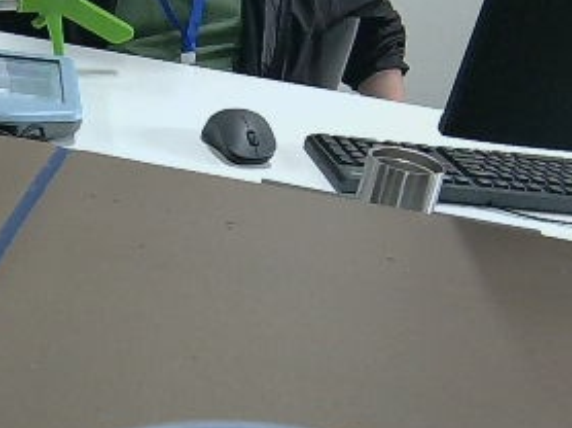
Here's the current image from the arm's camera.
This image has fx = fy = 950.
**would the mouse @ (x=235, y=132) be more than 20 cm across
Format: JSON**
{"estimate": false}

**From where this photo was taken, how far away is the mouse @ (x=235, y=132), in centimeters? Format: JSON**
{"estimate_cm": 101.9}

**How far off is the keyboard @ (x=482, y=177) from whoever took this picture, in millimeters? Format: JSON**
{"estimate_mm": 1019}

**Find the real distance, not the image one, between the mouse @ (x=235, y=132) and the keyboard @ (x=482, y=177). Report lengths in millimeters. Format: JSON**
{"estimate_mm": 269}

